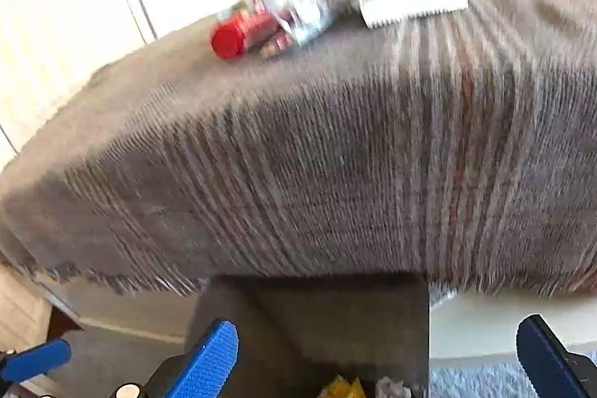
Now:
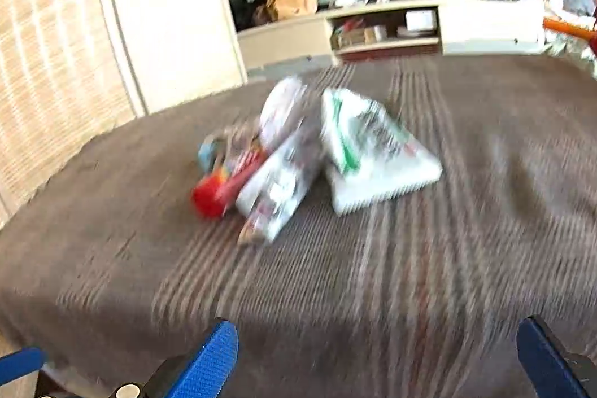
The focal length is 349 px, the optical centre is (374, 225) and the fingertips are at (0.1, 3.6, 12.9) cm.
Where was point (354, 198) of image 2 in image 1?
[383, 13]
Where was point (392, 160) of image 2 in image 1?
out of view
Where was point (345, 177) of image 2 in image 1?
out of view
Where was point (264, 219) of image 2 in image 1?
[291, 27]
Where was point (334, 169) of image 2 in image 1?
out of view
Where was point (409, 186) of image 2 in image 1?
[437, 10]
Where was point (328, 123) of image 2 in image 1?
out of view
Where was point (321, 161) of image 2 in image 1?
out of view
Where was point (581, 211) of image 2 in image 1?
out of view
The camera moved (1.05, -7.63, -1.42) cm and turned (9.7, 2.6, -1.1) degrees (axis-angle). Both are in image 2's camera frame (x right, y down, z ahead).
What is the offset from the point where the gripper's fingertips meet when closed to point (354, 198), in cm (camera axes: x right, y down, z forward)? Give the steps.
Match in image 1: (383, 13)
Lens distortion: too large to triangulate
Depth ≈ 20.9 cm
Right of the camera = (x − centre x) × depth ÷ focal length = (354 − 374) × 20.9 ÷ 349 = -1.2 cm
Down from the camera = (y − centre y) × depth ÷ focal length = (198 − 225) × 20.9 ÷ 349 = -1.6 cm
Offset = (right, down, depth) − fingertips = (-1.2, -1.6, 20.9) − (0.1, 3.6, 12.9) = (-1.3, -5.2, 8.0) cm
Between the fingers? no
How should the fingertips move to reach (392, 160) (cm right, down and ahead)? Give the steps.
Match in image 1: out of view, so can't triangulate
Depth ≈ 22.5 cm
Right of the camera = (x − centre x) × depth ÷ focal length = (392 − 374) × 22.5 ÷ 349 = 1.2 cm
Down from the camera = (y − centre y) × depth ÷ focal length = (160 − 225) × 22.5 ÷ 349 = -4.2 cm
Offset = (right, down, depth) − fingertips = (1.2, -4.2, 22.5) − (0.1, 3.6, 12.9) = (1.1, -7.8, 9.6) cm
Between the fingers? no
